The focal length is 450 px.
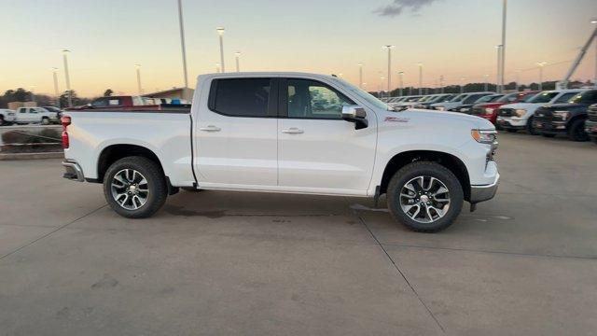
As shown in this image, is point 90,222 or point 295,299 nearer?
point 295,299

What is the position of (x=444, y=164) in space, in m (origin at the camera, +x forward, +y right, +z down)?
(5.68, 1.83, -0.04)

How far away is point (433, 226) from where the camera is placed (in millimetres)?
5453

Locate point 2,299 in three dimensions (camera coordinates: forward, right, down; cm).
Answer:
(378, -247, 109)

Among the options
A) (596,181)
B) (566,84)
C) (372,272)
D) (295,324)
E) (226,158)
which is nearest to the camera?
(295,324)

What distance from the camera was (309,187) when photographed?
5676 mm

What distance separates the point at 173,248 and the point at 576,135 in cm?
1442

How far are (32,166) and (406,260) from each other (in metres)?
9.77

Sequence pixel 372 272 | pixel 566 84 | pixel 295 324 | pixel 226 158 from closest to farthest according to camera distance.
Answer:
pixel 295 324 < pixel 372 272 < pixel 226 158 < pixel 566 84

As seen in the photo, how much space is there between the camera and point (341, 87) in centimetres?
558

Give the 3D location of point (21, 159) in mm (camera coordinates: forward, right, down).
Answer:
(12094, -7370, -236)

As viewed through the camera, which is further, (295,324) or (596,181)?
(596,181)

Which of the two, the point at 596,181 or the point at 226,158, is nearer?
the point at 226,158

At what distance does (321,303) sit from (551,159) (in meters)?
9.90

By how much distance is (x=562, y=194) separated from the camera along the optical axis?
755 cm

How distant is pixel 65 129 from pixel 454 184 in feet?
16.8

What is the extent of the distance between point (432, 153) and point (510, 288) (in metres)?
1.97

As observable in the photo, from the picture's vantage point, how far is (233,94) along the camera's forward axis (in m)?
5.88

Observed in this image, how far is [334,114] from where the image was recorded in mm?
5570

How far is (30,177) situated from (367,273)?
805 cm

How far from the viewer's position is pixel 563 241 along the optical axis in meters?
5.27

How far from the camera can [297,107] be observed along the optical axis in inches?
224

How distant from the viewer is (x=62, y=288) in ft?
13.0
